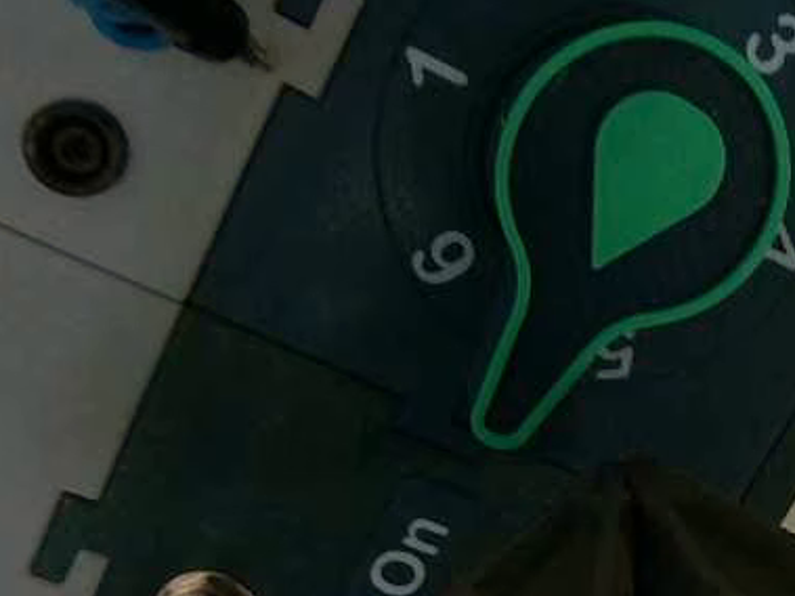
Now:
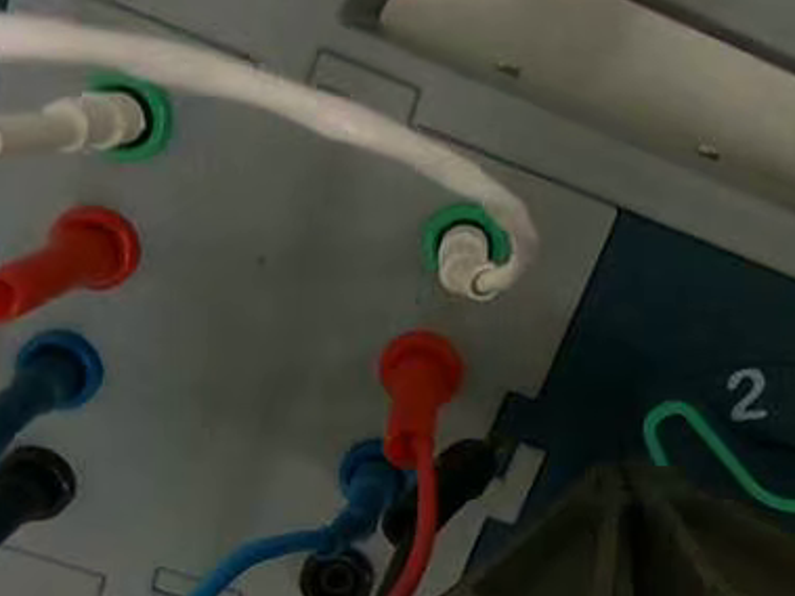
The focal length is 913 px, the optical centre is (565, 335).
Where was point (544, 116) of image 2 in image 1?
out of view
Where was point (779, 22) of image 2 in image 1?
out of view
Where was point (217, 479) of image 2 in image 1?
out of view
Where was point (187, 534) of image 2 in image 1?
out of view
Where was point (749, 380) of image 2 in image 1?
out of view
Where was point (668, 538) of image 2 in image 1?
on the gripper
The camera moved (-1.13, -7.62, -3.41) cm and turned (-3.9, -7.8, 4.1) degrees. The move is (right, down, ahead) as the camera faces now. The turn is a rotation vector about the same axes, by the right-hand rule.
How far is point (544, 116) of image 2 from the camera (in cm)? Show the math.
Same point in image 1: out of view, so can't triangulate
Depth: about 14.4 cm
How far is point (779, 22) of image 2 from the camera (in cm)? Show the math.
Same point in image 1: out of view, so can't triangulate
Depth: about 14.0 cm
